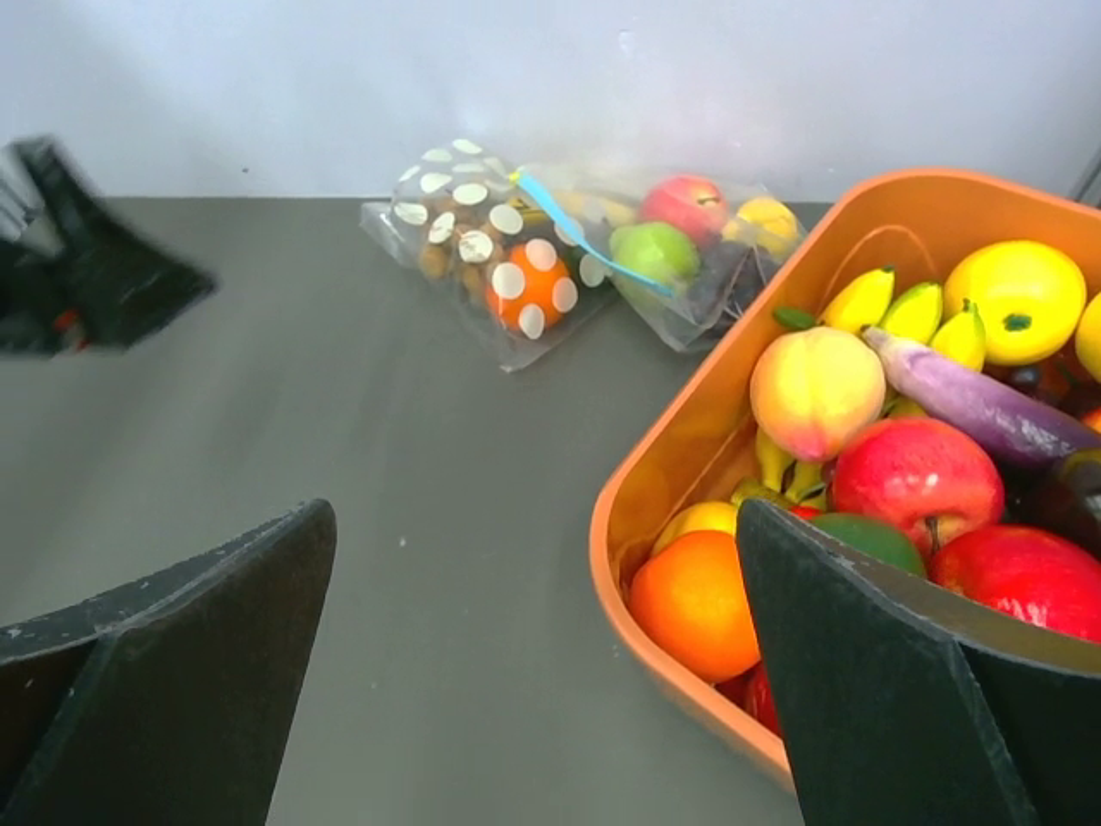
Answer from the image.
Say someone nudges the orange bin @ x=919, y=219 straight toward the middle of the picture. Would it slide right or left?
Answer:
left
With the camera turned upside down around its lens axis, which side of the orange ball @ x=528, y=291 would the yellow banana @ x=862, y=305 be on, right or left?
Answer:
left
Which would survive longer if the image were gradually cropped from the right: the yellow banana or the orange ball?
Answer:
the orange ball
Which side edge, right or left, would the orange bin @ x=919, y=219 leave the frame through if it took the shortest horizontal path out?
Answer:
right
